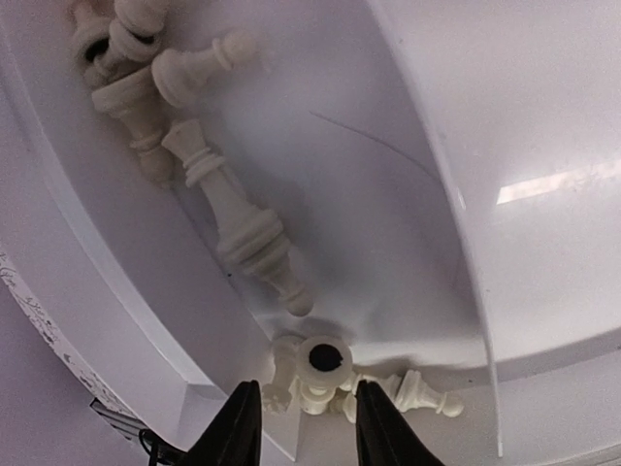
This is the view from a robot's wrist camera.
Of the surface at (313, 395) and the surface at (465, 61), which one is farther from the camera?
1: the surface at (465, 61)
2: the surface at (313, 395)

2: the surface at (313, 395)

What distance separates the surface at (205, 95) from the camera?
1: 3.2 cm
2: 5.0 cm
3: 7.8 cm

3: 7.8 cm

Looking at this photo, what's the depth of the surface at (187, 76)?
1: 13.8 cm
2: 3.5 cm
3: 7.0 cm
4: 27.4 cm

3: 7.0 cm

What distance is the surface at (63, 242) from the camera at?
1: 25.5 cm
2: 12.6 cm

2: 12.6 cm

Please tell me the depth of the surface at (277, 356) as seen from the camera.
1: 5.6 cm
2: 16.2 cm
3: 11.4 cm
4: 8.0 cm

3: 11.4 cm

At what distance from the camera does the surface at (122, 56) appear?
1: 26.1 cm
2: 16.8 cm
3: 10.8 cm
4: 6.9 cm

4: 6.9 cm

